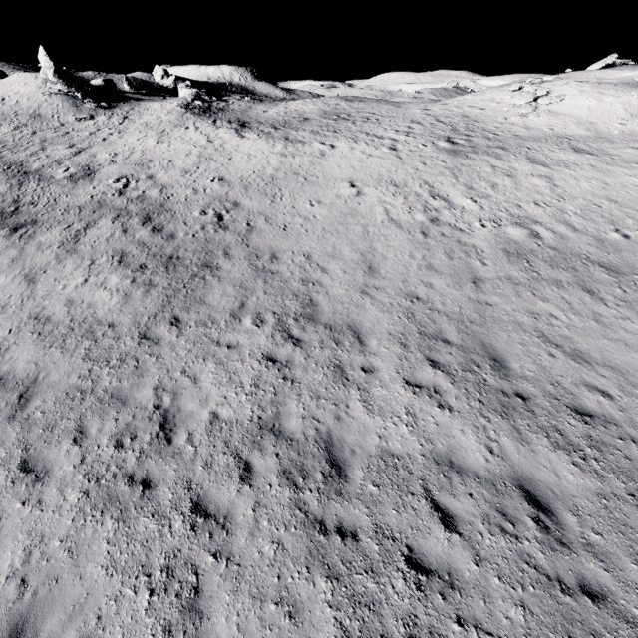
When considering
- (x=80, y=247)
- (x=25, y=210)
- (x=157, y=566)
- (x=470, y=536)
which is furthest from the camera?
(x=25, y=210)

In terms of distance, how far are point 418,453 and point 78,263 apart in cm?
1430

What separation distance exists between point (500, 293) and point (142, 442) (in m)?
12.5

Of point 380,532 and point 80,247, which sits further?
point 80,247

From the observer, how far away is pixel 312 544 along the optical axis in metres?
5.82

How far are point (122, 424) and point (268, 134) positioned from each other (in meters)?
27.4

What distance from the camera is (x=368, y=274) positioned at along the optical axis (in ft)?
42.0

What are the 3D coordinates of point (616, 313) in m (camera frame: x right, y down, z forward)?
(10.29, -0.19, 11.03)

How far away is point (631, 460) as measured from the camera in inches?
279

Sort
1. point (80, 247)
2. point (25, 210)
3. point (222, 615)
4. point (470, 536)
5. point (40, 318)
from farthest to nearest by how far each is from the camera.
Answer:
point (25, 210)
point (80, 247)
point (40, 318)
point (470, 536)
point (222, 615)

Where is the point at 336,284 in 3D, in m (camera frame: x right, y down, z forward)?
(0.67, -1.32, 12.24)

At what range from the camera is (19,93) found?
3378 cm

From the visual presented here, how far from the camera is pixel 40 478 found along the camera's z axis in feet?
22.1

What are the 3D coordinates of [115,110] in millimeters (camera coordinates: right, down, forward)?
(-21808, -22341, 34125)

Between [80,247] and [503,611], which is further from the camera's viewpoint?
[80,247]

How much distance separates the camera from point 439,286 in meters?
12.3

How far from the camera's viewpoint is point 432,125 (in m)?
27.9

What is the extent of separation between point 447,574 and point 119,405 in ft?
26.5

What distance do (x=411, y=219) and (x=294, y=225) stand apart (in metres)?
5.99

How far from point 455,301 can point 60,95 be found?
45310 mm

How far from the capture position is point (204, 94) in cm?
4203

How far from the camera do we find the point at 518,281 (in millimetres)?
12539
